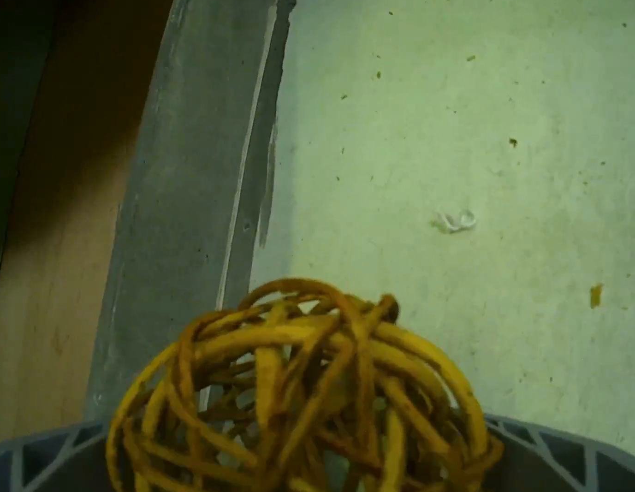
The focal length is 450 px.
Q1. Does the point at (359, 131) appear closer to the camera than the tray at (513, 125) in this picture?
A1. No

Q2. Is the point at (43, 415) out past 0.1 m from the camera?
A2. Yes

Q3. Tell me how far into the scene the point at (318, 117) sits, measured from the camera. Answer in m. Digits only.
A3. 0.173

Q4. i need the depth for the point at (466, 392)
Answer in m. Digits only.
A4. 0.085

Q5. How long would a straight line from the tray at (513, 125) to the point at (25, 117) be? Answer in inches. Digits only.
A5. 13.9

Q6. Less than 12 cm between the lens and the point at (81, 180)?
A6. No

